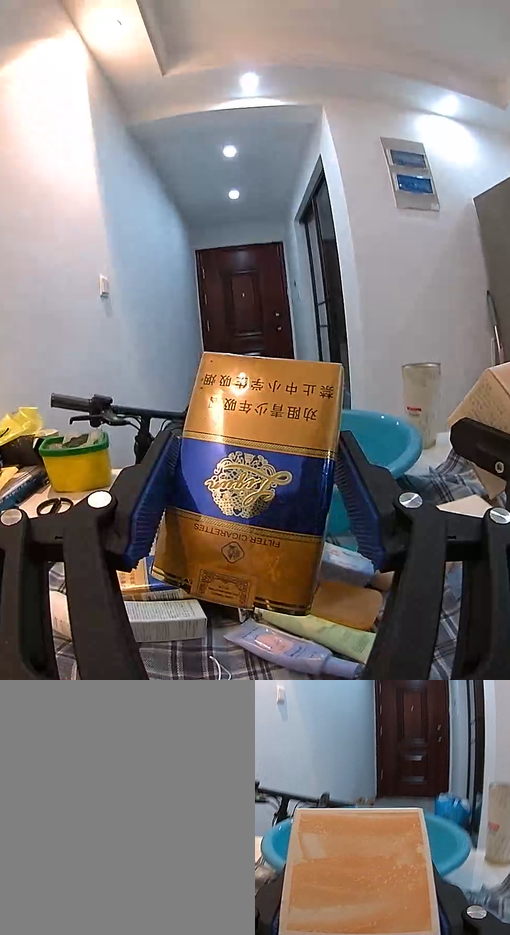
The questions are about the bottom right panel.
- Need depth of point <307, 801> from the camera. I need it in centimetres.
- 85.8cm
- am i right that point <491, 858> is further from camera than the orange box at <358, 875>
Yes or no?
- yes
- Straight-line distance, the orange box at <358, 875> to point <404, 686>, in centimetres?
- 434.5cm
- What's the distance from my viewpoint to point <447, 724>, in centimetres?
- 400.0cm
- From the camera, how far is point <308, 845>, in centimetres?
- 9.3cm
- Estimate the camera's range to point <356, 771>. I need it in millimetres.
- 3137mm
